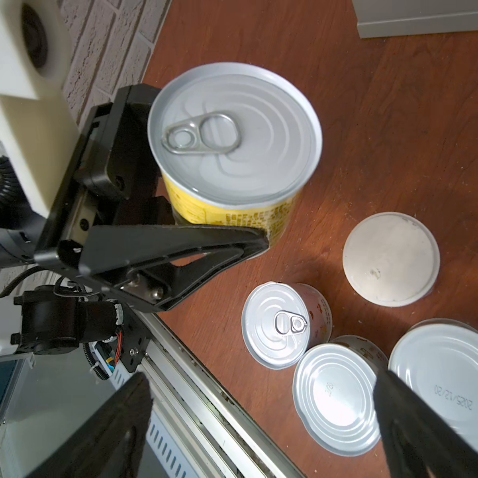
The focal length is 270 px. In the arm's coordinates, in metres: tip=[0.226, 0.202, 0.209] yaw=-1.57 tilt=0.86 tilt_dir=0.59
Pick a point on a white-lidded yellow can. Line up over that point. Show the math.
White-lidded yellow can: pixel (233, 125)
Spot straight below the gripper: (371, 327)
Gap right in the image ~ -0.010 m
Gap up in the image ~ 0.097 m
Image right, in the arm's axes = (cos(yaw), sin(yaw)) = (cos(-1.57), sin(-1.57)) = (0.001, -1.000)
Image up, in the arm's axes = (-sin(yaw), cos(yaw)) = (1.000, 0.001)
Move = gap right * image right + gap up * image up = -0.010 * (0.001, -1.000) + 0.097 * (1.000, 0.001) = (0.097, 0.010) m
New position = tip + move = (0.226, 0.202) + (0.097, 0.010) = (0.323, 0.212) m
Length of the move = sqrt(0.097**2 + 0.010**2) = 0.098 m
Lined up already (within 0.02 m)? 0.098 >= 0.02, so no
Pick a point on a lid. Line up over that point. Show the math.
Lid: pixel (390, 247)
Spot straight below the gripper: (371, 327)
Gap right in the image ~ 0.032 m
Gap up in the image ~ 0.061 m
Image right, in the arm's axes = (cos(yaw), sin(yaw)) = (cos(-1.57), sin(-1.57)) = (0.001, -1.000)
Image up, in the arm's axes = (-sin(yaw), cos(yaw)) = (1.000, 0.001)
Move = gap right * image right + gap up * image up = 0.032 * (0.001, -1.000) + 0.061 * (1.000, 0.001) = (0.061, -0.032) m
New position = tip + move = (0.226, 0.202) + (0.061, -0.032) = (0.287, 0.170) m
Length of the move = sqrt(0.061**2 + (-0.032)**2) = 0.069 m
Lined up already (within 0.02 m)? 0.069 >= 0.02, so no
